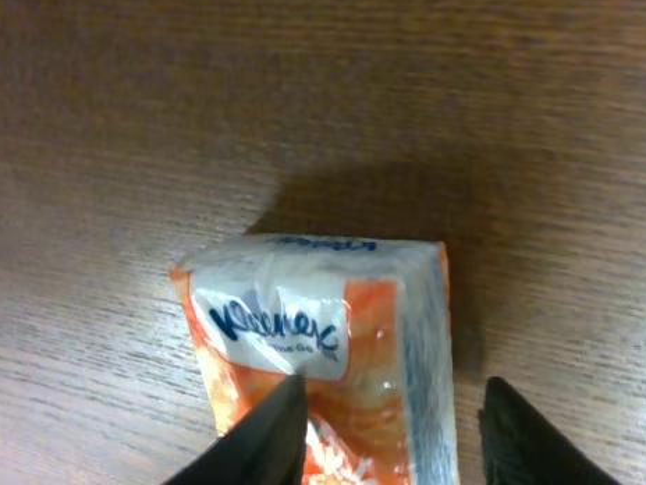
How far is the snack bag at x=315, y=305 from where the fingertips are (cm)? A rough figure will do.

Looks like 3 centimeters.

